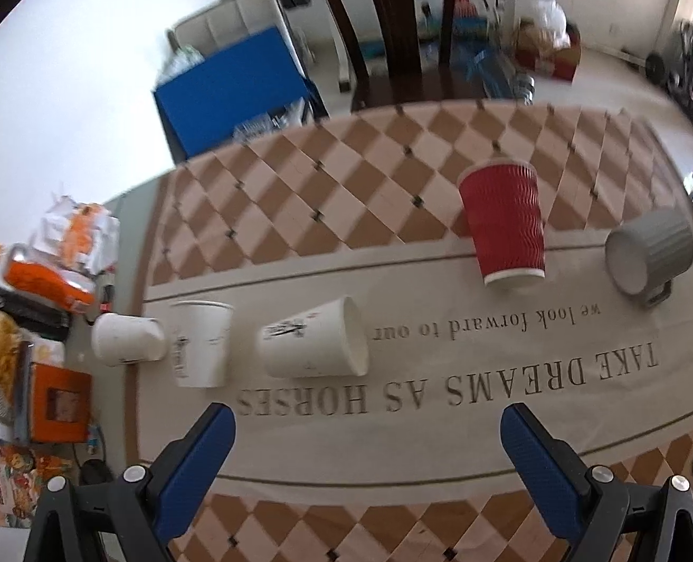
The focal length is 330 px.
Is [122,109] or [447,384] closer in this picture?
[447,384]

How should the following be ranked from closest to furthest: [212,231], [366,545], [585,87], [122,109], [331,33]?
[366,545] < [212,231] < [122,109] < [585,87] < [331,33]

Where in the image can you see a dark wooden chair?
[395,32]

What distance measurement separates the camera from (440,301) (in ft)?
1.091

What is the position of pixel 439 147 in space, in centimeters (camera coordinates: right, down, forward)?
(12.5, -18.6, 40.5)

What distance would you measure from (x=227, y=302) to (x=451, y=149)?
0.356 meters

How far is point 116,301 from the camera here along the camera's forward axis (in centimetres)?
44.8

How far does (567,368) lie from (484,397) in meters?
0.100

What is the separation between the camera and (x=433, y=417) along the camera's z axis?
29.1cm

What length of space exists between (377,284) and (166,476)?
0.302 m

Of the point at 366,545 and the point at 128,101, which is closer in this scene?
the point at 366,545

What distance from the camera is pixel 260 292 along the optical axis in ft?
1.258

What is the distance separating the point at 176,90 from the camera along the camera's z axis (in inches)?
31.99

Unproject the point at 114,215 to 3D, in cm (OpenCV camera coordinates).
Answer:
(-47.9, -14.7, 53.4)

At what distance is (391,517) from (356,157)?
441 mm

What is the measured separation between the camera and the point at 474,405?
0.939ft

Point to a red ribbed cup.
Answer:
(505,224)

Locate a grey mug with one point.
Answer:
[648,251]

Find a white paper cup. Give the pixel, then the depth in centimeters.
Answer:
(313, 340), 27.5 centimeters

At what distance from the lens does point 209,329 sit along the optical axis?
33.5 centimetres

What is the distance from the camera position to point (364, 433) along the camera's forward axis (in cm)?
30.0
